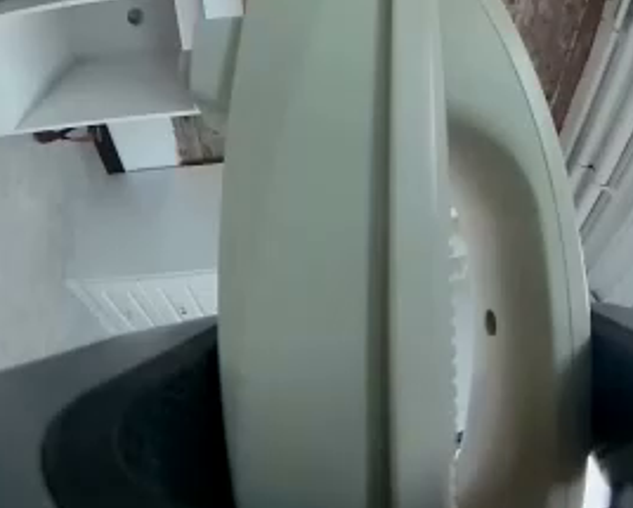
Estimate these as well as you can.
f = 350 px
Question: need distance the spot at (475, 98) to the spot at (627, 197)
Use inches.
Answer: 96.7 in

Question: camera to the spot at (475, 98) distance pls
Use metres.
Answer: 0.076 m

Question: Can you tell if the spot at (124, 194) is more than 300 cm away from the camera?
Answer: no

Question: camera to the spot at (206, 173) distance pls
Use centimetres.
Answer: 158.5 cm

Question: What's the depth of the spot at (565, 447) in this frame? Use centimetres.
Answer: 8.2 cm

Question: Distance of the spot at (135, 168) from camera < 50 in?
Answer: no

